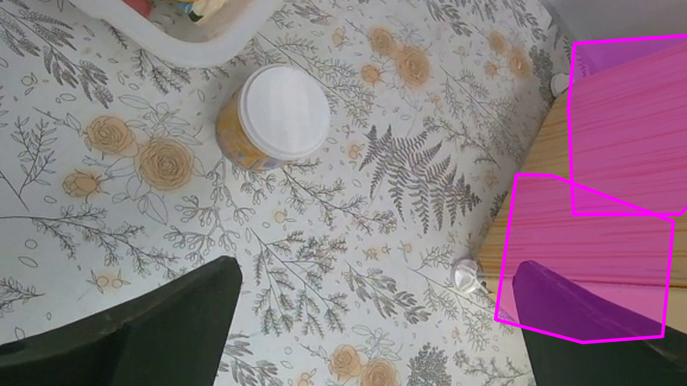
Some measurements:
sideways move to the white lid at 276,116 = 6.8 cm to the left
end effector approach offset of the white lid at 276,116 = 17.0 cm
